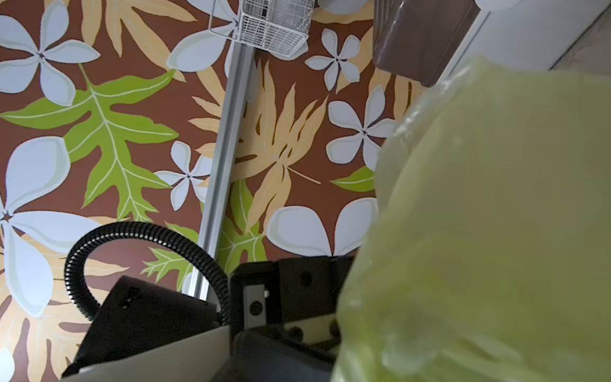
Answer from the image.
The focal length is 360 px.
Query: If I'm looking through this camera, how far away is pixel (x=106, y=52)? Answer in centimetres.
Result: The camera is 59.7 centimetres from pixel (x=106, y=52).
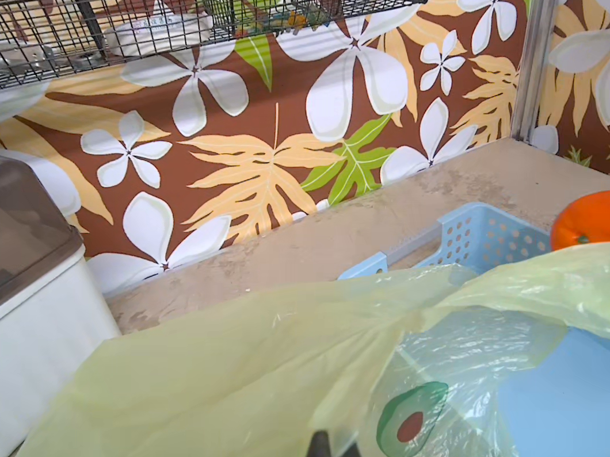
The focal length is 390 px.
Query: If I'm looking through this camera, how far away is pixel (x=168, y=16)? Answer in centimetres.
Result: The camera is 44.5 centimetres from pixel (x=168, y=16).
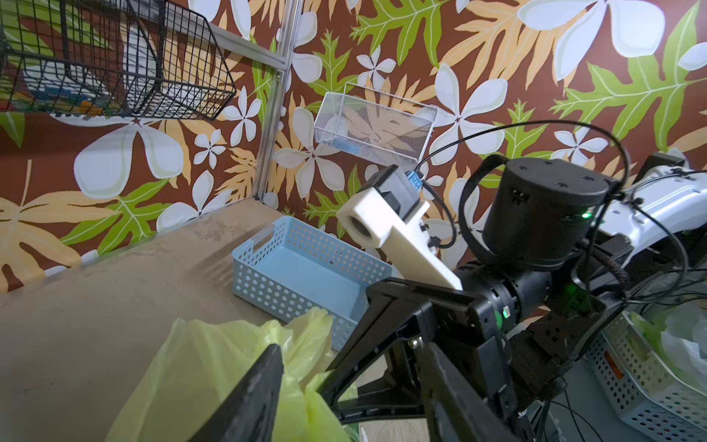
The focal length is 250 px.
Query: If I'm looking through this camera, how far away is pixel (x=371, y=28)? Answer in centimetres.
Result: The camera is 62.5 centimetres from pixel (x=371, y=28).
